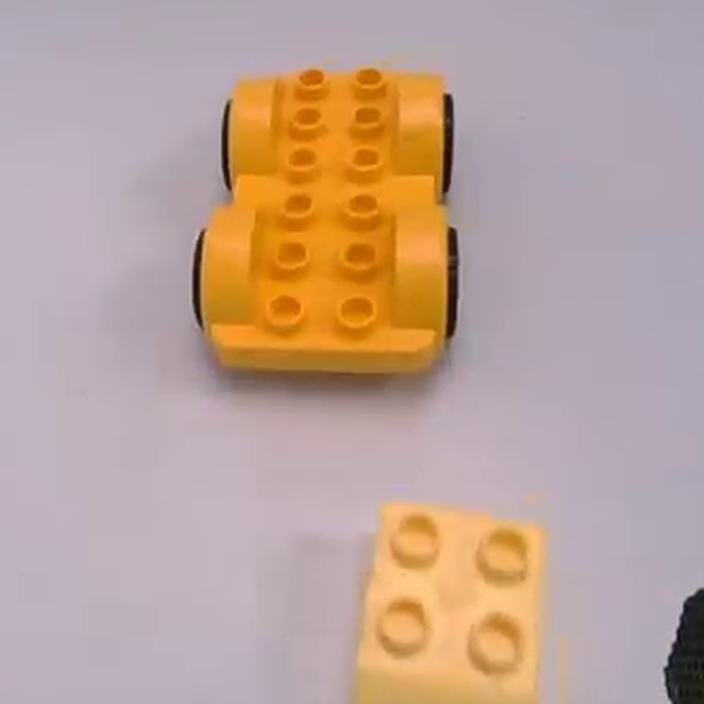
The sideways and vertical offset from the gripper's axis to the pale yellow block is 3 cm right and 4 cm down.
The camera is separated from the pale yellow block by 14 cm.
